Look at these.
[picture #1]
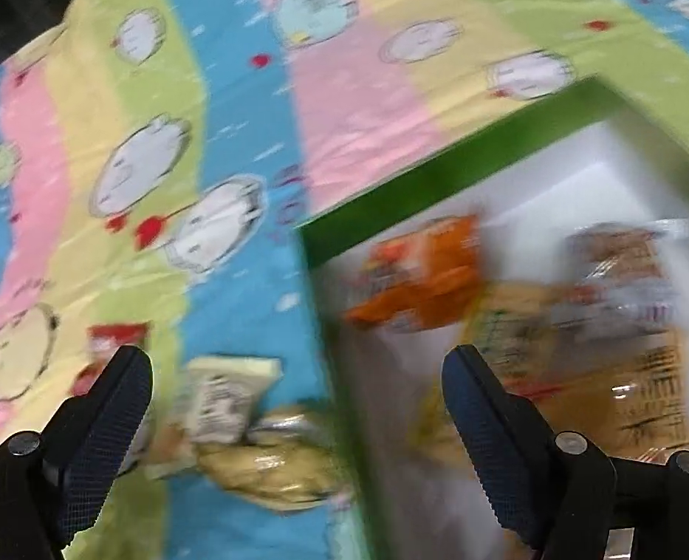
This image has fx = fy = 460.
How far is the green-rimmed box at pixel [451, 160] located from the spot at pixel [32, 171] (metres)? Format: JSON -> {"value_m": 0.633}
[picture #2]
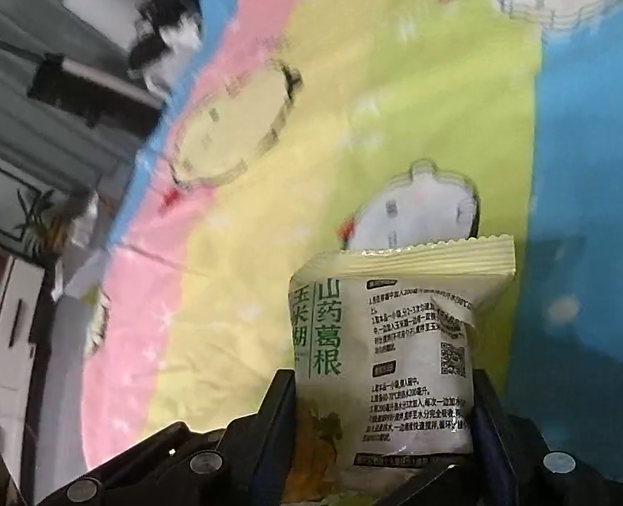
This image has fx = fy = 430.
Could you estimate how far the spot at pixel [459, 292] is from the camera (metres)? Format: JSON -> {"value_m": 0.112}
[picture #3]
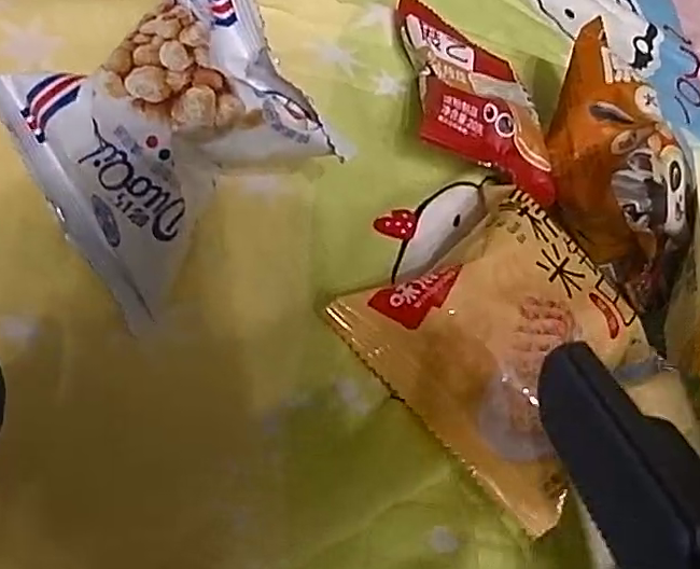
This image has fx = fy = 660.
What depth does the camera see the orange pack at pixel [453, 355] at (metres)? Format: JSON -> {"value_m": 0.162}
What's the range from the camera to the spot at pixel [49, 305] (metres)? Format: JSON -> {"value_m": 0.143}
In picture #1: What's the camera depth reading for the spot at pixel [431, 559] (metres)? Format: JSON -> {"value_m": 0.183}
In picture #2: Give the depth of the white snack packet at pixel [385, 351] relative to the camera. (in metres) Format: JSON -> {"value_m": 0.106}
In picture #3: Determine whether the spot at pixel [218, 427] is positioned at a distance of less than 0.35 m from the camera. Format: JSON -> {"value": true}
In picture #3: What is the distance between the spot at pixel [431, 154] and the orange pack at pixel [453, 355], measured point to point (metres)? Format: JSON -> {"value_m": 0.082}
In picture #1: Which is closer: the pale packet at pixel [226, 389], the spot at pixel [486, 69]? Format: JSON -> {"value": "pale packet at pixel [226, 389]"}
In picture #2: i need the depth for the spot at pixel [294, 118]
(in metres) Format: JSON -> {"value_m": 0.305}
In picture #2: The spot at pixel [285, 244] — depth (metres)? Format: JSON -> {"value_m": 0.258}
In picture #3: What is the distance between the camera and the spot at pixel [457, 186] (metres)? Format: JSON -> {"value_m": 0.212}
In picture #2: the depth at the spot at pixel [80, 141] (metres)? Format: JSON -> {"value_m": 1.717}
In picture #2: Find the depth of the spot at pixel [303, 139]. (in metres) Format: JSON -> {"value_m": 0.288}
